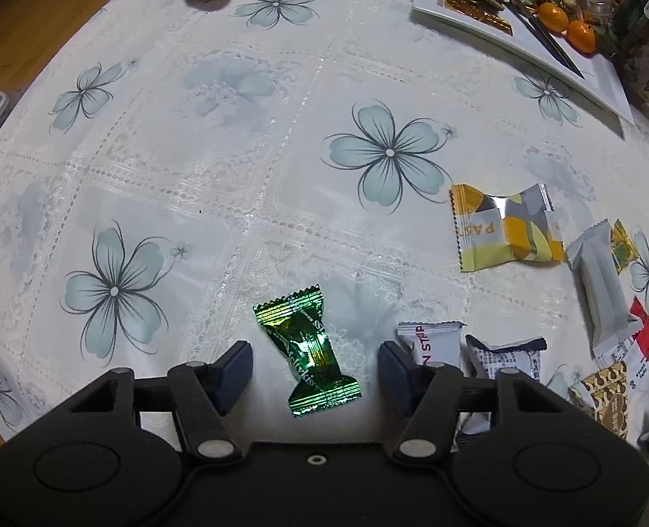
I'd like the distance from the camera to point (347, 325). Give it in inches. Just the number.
6.6
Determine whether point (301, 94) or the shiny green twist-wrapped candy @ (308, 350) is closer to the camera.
shiny green twist-wrapped candy @ (308, 350)
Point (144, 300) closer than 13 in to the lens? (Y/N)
Y.
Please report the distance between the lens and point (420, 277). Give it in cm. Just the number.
17.6
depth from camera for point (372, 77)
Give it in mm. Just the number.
214
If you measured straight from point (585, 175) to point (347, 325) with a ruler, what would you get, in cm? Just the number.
22.4
